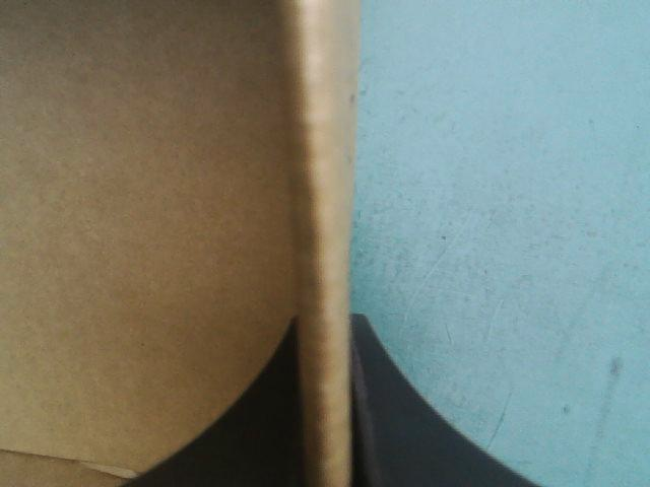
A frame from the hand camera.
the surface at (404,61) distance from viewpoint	326 millimeters
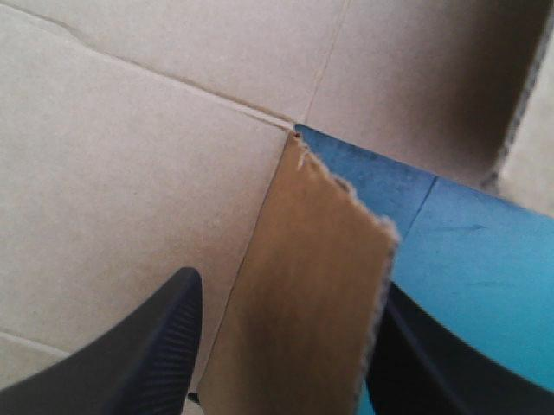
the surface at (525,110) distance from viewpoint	142 millimeters
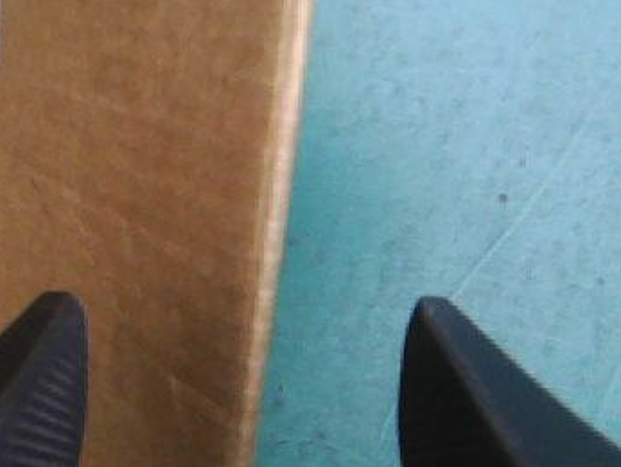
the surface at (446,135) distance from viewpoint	216 millimeters
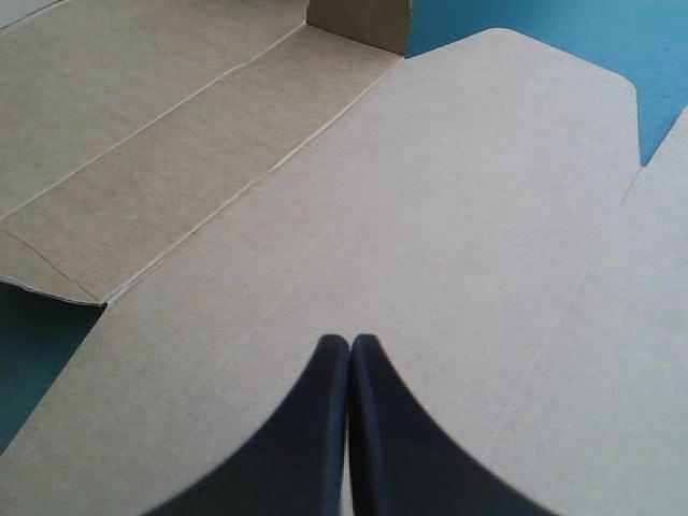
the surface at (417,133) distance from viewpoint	368 millimeters
